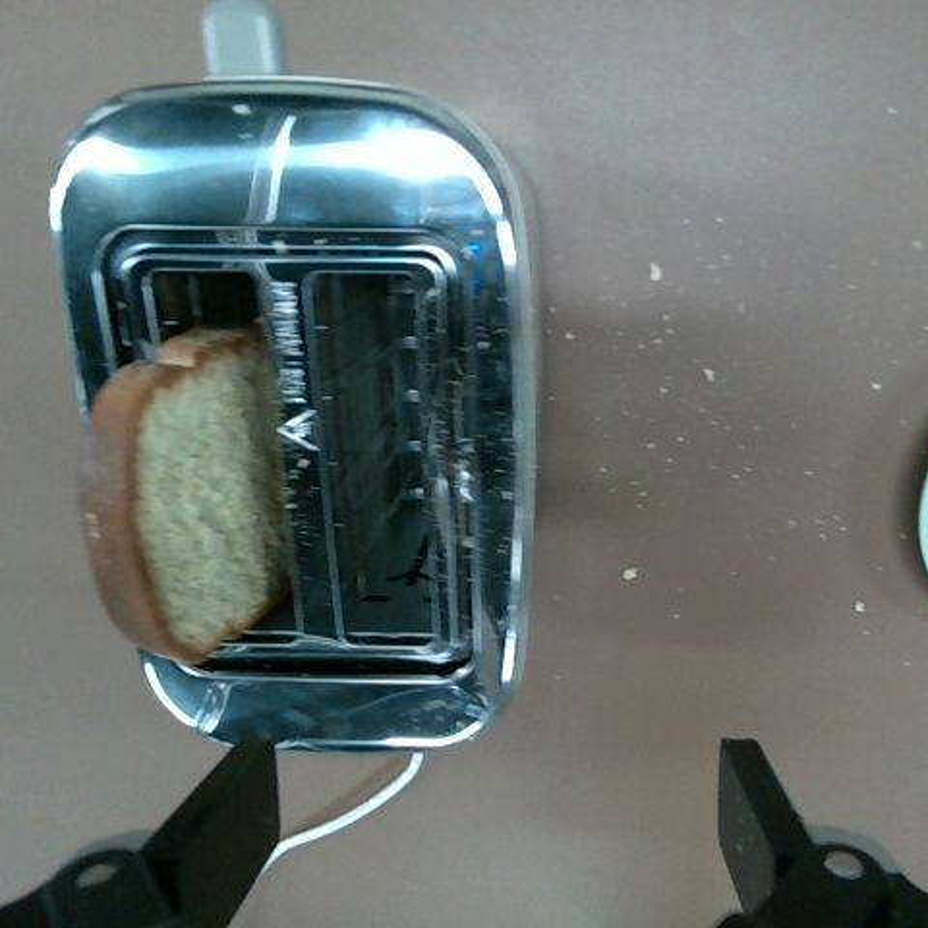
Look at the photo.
The move that takes the tool tip to the toaster, in its own frame, is 5.3 cm left, 13.4 cm up and 7.7 cm forward.
Using the gripper's own axes, the move from the fingertips to the bread slice is 10.4 cm left, 5.5 cm up and 7.5 cm forward.
